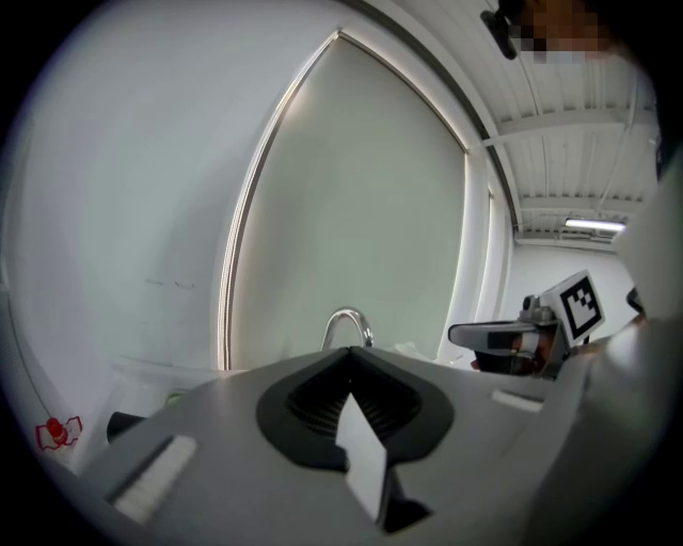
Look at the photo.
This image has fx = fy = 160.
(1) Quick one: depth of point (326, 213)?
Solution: 53.0 centimetres, roughly.
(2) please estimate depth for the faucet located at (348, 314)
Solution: The faucet located at (348, 314) sits about 30.1 centimetres away.
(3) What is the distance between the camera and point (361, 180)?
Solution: It's 59.0 centimetres away.
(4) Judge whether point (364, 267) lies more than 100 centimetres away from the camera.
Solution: No
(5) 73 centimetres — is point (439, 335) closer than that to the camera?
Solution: No
